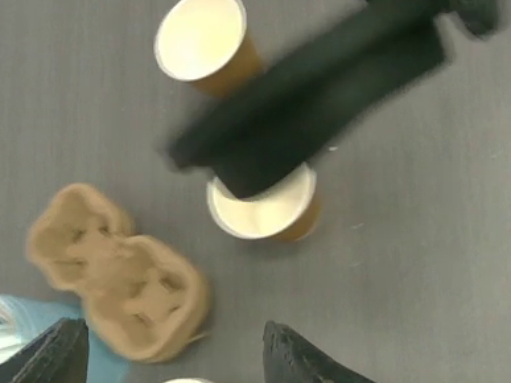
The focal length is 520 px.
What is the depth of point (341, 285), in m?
0.47
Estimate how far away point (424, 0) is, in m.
0.11
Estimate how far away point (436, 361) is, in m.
0.43
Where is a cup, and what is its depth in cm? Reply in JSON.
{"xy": [206, 52], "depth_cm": 46.6}
